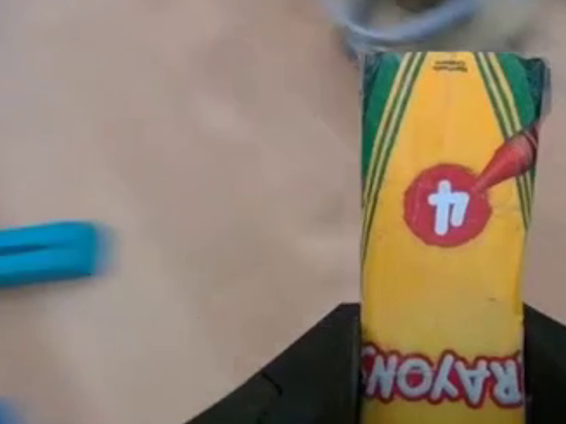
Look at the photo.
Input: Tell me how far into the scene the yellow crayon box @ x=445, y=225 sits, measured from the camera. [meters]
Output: Estimated at 0.084 meters.
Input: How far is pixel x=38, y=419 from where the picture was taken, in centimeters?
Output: About 21.1 centimeters.
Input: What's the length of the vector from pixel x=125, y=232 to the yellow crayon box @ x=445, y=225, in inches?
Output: Close to 7.3 inches.
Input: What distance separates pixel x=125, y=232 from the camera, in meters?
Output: I'd estimate 0.246 meters.
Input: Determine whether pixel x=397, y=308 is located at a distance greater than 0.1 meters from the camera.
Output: Nope
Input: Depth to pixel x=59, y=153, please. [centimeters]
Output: That's 27.7 centimeters.
